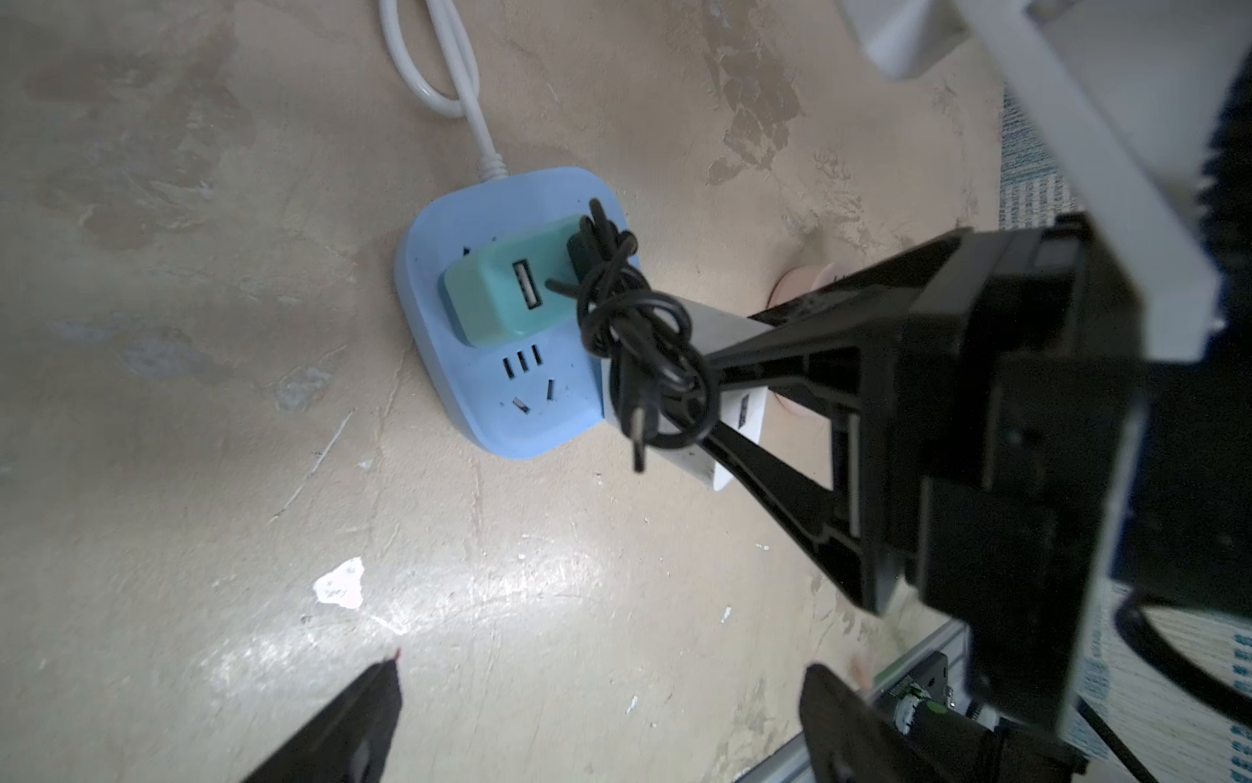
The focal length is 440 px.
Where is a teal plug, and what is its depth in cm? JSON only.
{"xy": [502, 300], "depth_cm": 13.5}
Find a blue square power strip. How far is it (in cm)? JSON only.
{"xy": [519, 393], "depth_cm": 17.2}
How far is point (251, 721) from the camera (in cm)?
15.3
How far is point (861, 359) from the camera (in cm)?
9.1
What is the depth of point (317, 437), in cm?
15.6
